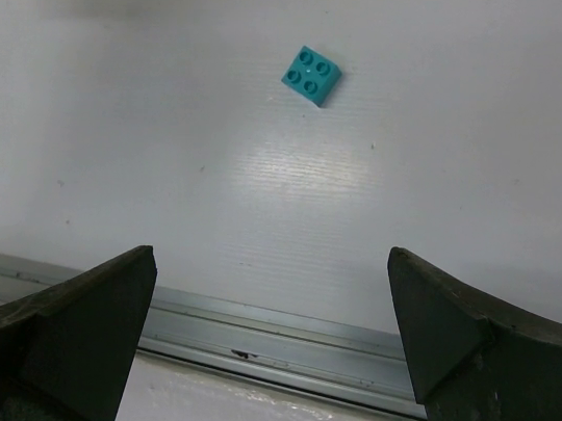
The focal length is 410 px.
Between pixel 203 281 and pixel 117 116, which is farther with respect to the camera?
pixel 117 116

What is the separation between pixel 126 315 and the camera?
0.125 m

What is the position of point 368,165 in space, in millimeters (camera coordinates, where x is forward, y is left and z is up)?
(304, -66, 33)

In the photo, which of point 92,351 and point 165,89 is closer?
point 92,351

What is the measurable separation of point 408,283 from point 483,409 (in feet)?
0.162

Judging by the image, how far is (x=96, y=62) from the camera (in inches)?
15.53

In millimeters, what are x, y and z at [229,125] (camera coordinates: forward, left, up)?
(344, 43, 72)

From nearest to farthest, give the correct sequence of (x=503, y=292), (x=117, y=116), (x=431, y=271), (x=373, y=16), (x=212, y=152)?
(x=431, y=271)
(x=503, y=292)
(x=373, y=16)
(x=212, y=152)
(x=117, y=116)

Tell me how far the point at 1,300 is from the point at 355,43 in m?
0.456

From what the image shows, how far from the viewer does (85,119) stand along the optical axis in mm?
399

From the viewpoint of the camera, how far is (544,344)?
63mm

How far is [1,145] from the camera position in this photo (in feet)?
1.443

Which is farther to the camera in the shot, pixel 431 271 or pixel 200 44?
pixel 200 44

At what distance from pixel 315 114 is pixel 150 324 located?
248mm

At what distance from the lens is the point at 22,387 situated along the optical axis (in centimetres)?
7.7

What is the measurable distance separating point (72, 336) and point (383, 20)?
295mm

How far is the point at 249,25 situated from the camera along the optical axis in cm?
33.8

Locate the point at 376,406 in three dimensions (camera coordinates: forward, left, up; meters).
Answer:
(0.314, -0.074, -0.152)

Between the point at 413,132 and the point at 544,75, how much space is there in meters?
0.090

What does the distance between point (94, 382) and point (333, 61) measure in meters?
0.277

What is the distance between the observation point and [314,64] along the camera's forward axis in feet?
0.976

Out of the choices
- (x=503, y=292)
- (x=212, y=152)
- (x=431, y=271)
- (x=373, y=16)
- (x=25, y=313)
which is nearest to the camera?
(x=25, y=313)

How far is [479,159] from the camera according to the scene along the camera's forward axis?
0.910ft
